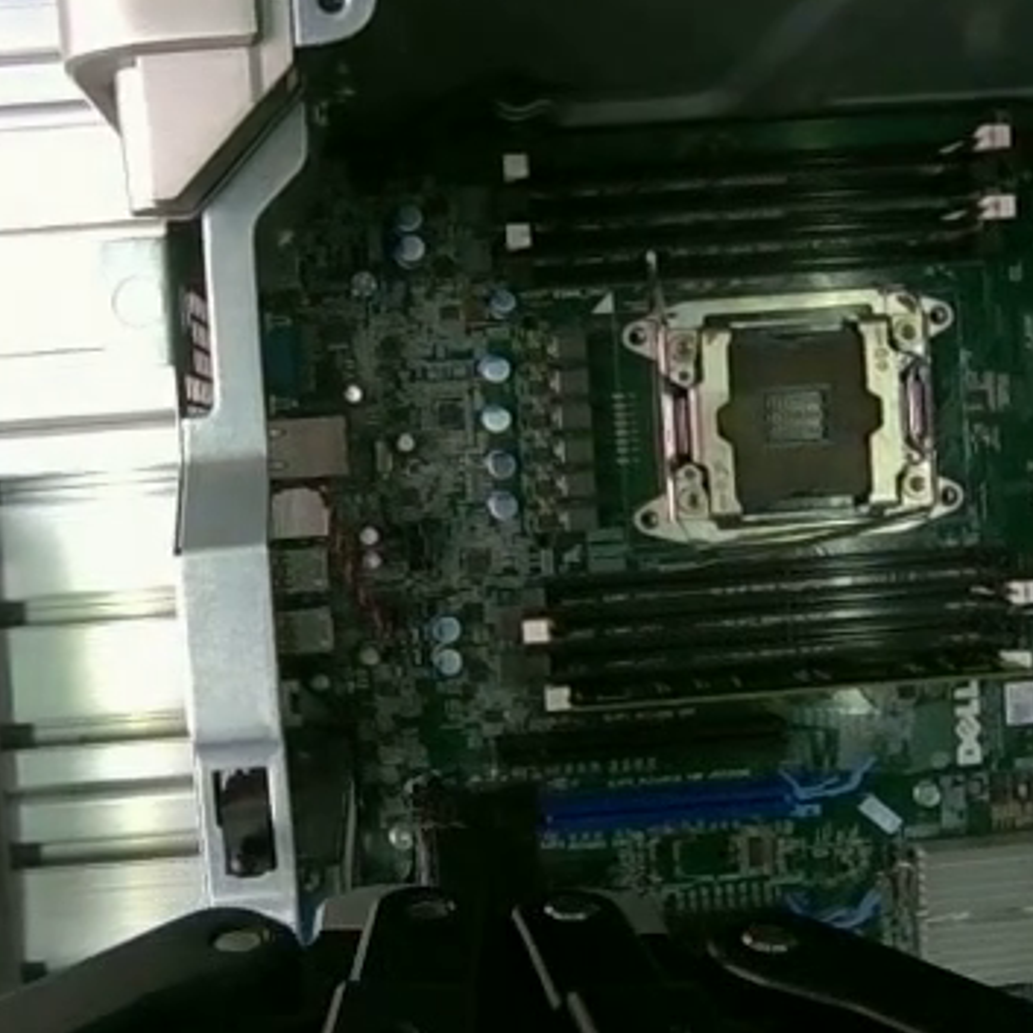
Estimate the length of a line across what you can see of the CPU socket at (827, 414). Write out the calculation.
Real span ≈ 8.4 cm
Endpoints: (661, 423), (932, 409)
Span in pixels = √((932 − 661)² + (423 − 409)²) = 271 px
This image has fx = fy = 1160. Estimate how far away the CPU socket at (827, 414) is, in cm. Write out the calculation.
Depth = focal length × real span ÷ span in pixels = 1160 × 8.4 ÷ 271 = 36.0 cm
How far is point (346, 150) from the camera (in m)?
0.348
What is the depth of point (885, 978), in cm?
9.6
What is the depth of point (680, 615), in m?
0.354
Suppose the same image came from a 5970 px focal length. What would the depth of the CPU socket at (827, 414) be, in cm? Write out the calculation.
Depth = focal length × real span ÷ span in pixels = 5970 × 8.4 ÷ 271 = 185.0 cm
